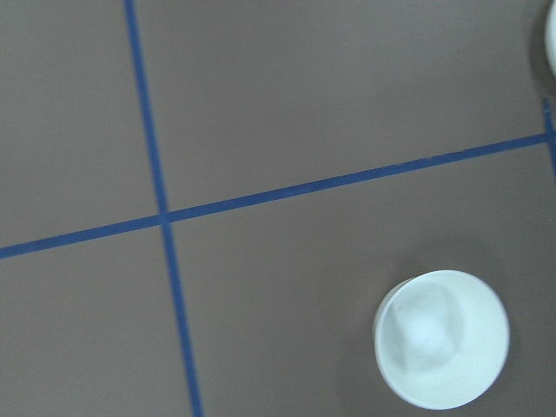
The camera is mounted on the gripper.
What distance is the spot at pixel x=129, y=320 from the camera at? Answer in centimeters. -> 38.2
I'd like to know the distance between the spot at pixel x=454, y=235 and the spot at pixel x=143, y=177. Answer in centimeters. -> 31.4
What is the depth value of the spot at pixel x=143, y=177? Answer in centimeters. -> 38.9
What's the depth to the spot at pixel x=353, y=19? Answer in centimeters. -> 41.0
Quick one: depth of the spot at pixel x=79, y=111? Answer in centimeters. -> 38.8
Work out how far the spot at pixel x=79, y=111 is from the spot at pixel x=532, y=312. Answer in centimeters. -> 49.2
